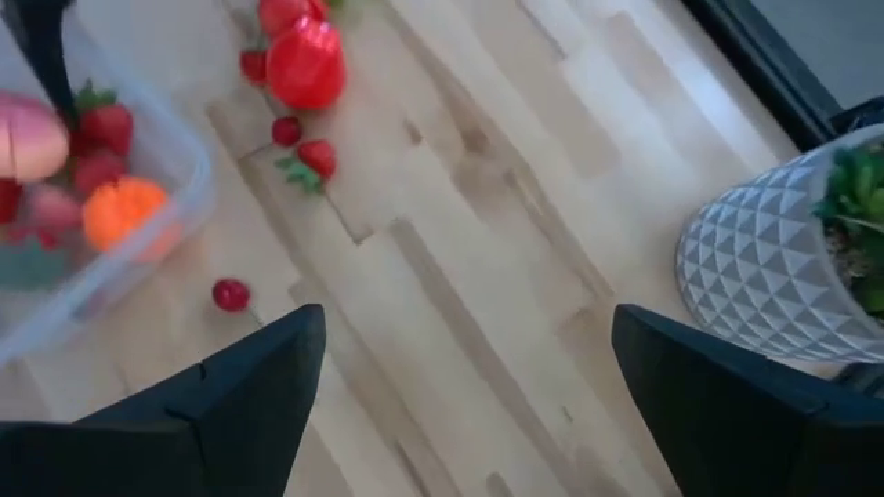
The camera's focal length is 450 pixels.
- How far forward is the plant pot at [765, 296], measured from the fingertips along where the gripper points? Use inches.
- 5 in
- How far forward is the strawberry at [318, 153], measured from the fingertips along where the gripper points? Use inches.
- 9 in
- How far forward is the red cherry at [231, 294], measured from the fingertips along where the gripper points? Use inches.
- 7 in
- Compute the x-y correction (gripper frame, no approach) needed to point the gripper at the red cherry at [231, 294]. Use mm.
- left: 149 mm / down: 78 mm
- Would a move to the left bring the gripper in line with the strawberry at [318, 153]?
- yes
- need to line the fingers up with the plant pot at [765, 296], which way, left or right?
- right
